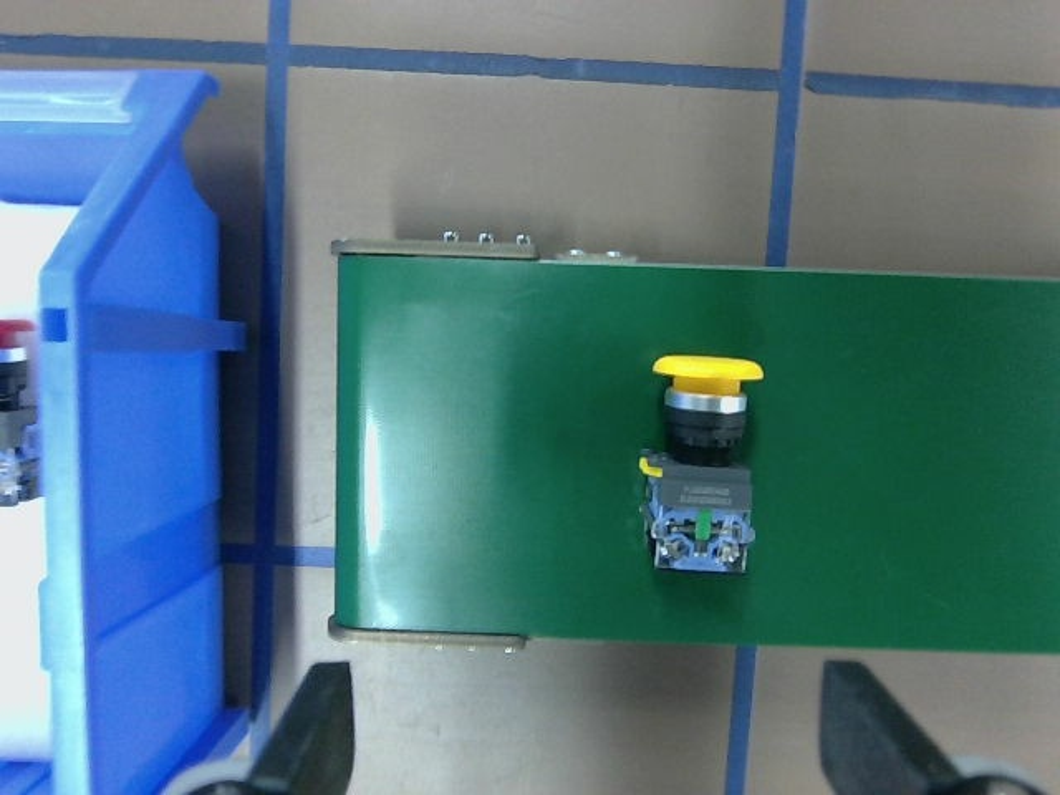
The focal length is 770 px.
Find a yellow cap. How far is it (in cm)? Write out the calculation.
Pixel: (698, 373)
Edges: (654, 371), (758, 379)
Size in the image = sqrt((758 - 654)^2 + (379 - 371)^2) = 104 px
True size ≈ 4.0 cm
Depth = focal length * true size / size in the image = 770 * 4.0 / 104 = 29.6 cm
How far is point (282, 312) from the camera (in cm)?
36.9
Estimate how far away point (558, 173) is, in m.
0.363
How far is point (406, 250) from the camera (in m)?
0.296
